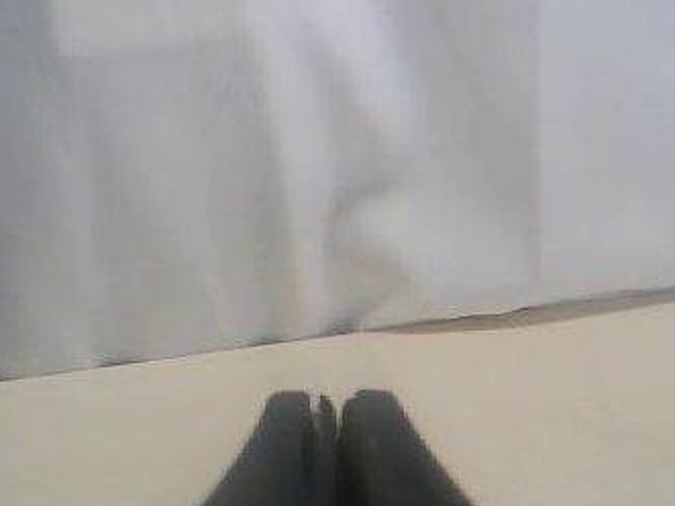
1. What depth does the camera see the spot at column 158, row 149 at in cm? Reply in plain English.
It's about 67.7 centimeters away.
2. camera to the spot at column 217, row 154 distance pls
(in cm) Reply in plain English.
Somewhere near 68.0 centimeters.
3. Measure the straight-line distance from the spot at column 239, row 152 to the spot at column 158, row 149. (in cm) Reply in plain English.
Somewhere around 5.5 centimeters.
